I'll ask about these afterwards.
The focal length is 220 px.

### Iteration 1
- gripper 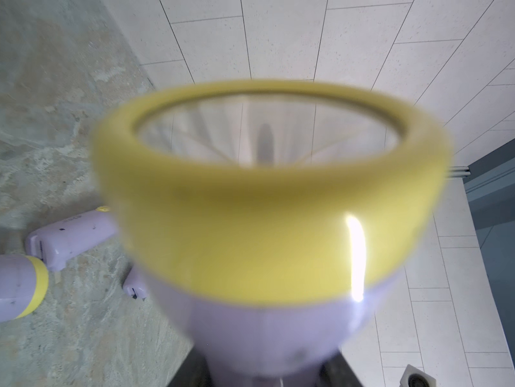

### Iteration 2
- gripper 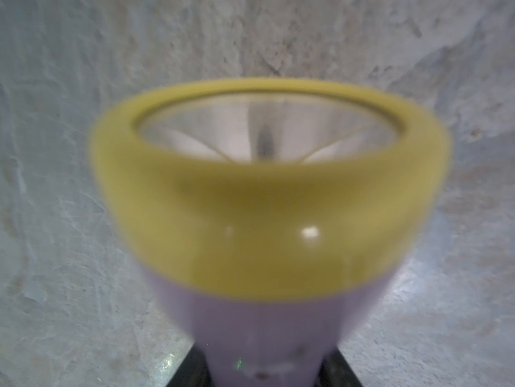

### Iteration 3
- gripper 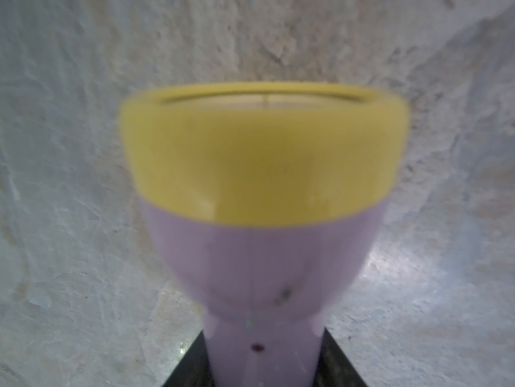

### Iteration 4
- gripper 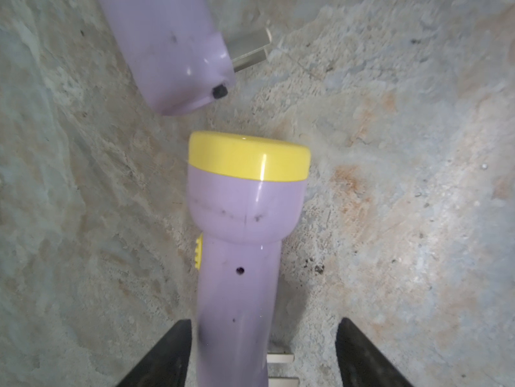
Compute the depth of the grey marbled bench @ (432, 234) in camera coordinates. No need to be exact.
Around 10 cm.
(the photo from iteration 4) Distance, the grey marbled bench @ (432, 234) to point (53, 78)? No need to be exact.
Around 20 cm.
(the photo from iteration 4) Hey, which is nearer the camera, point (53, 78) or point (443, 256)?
Point (443, 256).
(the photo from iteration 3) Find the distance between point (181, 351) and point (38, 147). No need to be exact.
Around 11 cm.
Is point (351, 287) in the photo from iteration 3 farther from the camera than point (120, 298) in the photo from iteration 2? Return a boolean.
False
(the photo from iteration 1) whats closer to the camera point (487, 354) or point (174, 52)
Point (174, 52).
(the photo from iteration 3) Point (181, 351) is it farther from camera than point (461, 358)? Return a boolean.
True
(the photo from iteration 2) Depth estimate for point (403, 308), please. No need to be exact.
Around 9 cm.
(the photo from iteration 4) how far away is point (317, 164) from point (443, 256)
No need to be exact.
Around 7 cm.
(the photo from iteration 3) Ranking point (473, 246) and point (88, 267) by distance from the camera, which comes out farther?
Point (88, 267).
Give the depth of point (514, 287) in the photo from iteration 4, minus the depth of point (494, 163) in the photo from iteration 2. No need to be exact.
3 cm.
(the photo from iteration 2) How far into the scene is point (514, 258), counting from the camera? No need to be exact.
Around 8 cm.
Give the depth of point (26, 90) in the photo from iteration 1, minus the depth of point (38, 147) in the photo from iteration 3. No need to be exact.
13 cm.
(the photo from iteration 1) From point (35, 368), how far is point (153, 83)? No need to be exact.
Around 44 cm.
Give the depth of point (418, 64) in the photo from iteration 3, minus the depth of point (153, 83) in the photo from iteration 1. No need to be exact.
-40 cm.
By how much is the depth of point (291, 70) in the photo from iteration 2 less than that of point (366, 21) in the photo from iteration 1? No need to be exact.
29 cm.
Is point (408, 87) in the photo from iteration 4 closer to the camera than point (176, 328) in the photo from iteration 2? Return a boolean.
True
